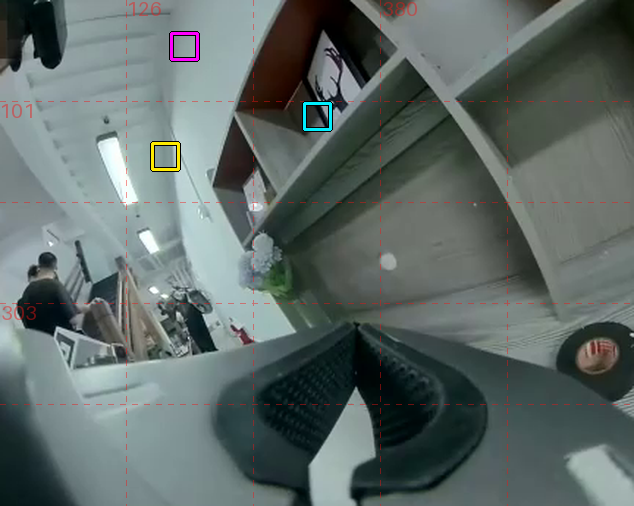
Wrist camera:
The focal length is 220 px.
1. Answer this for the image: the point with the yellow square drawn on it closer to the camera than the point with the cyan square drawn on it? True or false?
False
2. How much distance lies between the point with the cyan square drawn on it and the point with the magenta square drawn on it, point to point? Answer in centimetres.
Roughly 122.0 centimeters in a straight line.
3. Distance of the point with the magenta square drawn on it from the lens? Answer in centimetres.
Approximately 85.6 centimeters.
